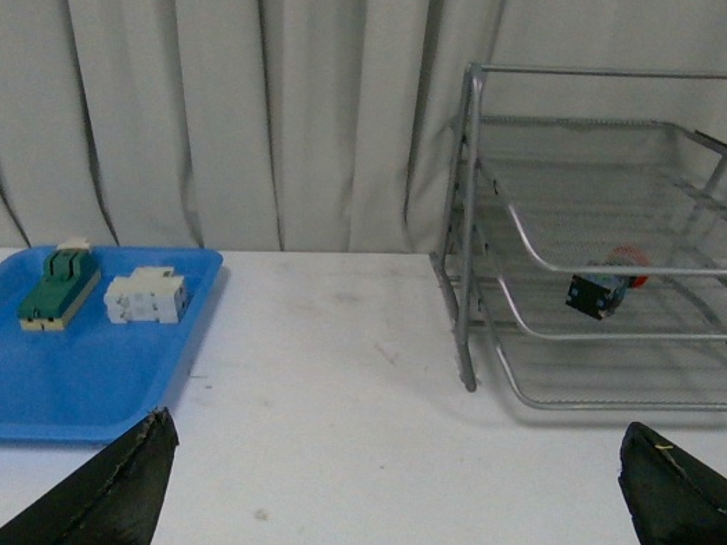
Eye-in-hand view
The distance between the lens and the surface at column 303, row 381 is 20.2 inches.
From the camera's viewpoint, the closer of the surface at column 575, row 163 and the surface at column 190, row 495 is the surface at column 190, row 495.
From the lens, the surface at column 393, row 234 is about 29.0 inches away.
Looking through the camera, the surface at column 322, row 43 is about 23.7 inches away.
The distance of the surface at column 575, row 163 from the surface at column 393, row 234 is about 9.4 inches.
